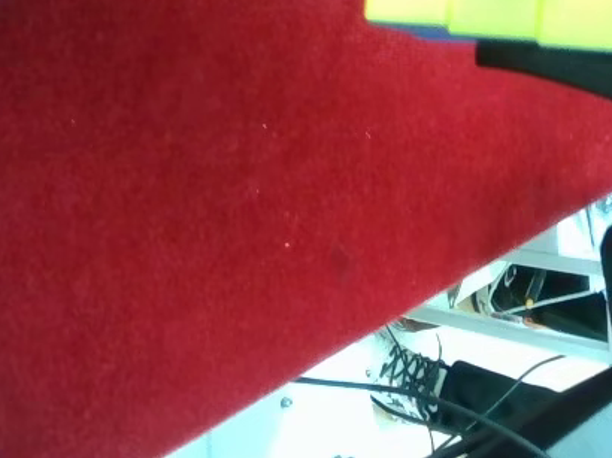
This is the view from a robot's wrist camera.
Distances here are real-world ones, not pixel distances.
Question: What's the straight distance from point (229, 242) over to point (326, 38)?
Answer: ~108 millimeters

Question: Check which of point (109, 218) and point (267, 348) is farther from the camera.
Answer: Point (267, 348)

Question: Would you say point (538, 155) sits under 800 millimeters away from the camera? Answer yes or no.
Answer: Yes

Question: Report the depth value at point (326, 38).
Answer: ~421 millimeters

Question: Between point (33, 115) and point (267, 348), what's the distance?
Answer: ~151 millimeters

